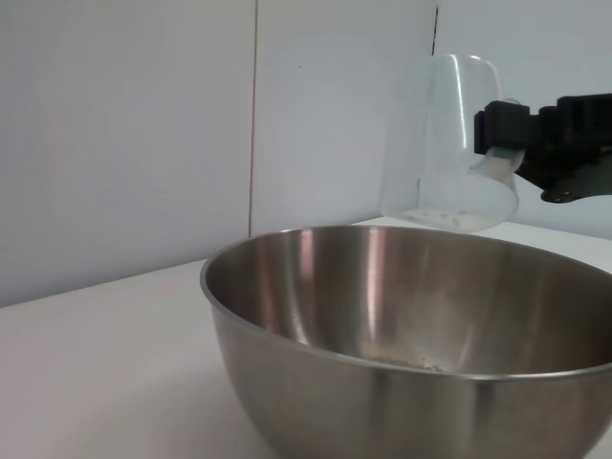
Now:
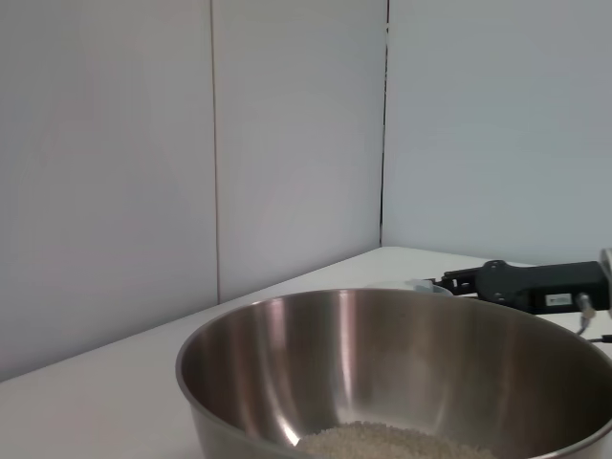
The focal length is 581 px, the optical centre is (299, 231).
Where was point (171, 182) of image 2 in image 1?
[210, 120]
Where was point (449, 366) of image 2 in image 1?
[477, 308]
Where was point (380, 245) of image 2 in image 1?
[417, 206]
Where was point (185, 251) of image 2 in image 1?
[221, 191]
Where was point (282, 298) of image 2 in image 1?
[312, 229]
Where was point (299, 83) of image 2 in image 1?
[345, 30]
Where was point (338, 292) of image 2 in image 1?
[368, 228]
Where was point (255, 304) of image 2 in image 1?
[285, 232]
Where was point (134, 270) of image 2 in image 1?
[169, 205]
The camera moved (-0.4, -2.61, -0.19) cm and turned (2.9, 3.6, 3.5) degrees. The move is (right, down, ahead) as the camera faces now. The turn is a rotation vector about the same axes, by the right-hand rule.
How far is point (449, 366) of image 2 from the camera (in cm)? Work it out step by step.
Same point in image 1: (477, 308)
Lens distortion: small
Without the rotation = (477, 308) rotated by (-2.9, -3.6, -3.5) degrees = (444, 327)
Disparity in y = 327 − 366 = -39 px
Pixels from centre = 327 − 231 = 96 px
Depth = (focal length × move down − pixels from centre × move ahead) ÷ disparity = (581 × (-2.61) − 96 × (-0.19)) ÷ (-39) = (-1516.41 − (-18.24)) ÷ (-39) = -1498.17 ÷ (-39) = 38.4 cm
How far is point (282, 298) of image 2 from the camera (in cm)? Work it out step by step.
Same point in image 1: (312, 229)
Lens distortion: small
Without the rotation = (312, 229) rotated by (-2.9, -3.6, -3.5) degrees = (276, 259)
Disparity in y = 259 − 298 = -39 px
Pixels from centre = 259 − 231 = 28 px
Depth = (focal length × move down − pixels from centre × move ahead) ÷ disparity = (581 × (-2.61) − 28 × (-0.19)) ÷ (-39) = (-1516.41 − (-5.32)) ÷ (-39) = -1511.09 ÷ (-39) = 38.7 cm
